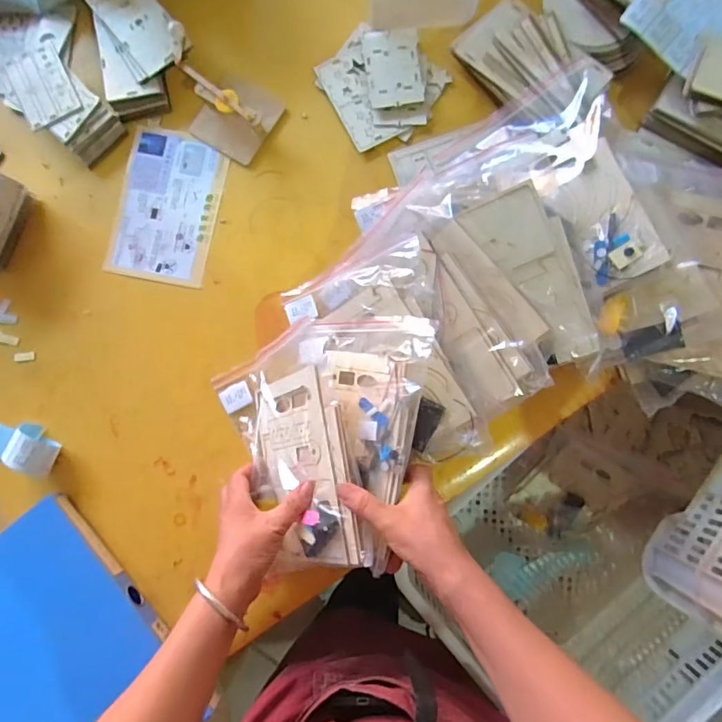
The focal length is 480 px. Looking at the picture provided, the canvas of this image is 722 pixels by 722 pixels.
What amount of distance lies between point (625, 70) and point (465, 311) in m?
0.412

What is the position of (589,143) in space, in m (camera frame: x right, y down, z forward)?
(0.260, -0.248, 0.546)

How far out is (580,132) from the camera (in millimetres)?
555

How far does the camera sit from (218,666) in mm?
412

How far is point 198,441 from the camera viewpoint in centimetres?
62.4

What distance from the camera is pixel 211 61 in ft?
2.300

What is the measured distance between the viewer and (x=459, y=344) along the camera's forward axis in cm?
53.7

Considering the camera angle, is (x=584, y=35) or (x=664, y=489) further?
(x=664, y=489)

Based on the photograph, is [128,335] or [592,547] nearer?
[128,335]

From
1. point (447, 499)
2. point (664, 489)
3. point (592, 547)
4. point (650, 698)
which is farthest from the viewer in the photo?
point (592, 547)

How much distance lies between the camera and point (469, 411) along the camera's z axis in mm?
523

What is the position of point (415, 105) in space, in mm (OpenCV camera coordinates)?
(72, -338, 633)

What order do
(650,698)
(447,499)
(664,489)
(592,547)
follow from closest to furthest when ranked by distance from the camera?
(447,499) < (650,698) < (664,489) < (592,547)

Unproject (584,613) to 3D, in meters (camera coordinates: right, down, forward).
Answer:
(0.435, 0.492, 0.931)

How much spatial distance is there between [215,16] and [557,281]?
61.6cm

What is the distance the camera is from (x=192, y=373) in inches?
24.78

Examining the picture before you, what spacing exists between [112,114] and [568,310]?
0.631 metres

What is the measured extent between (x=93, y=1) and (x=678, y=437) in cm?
112.7

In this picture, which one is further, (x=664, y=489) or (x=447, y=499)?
(x=664, y=489)

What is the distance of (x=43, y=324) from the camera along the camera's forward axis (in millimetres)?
645

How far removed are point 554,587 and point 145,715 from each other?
80.2cm

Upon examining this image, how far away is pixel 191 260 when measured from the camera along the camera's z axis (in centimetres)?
64.3

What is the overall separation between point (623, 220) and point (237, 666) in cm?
130.4
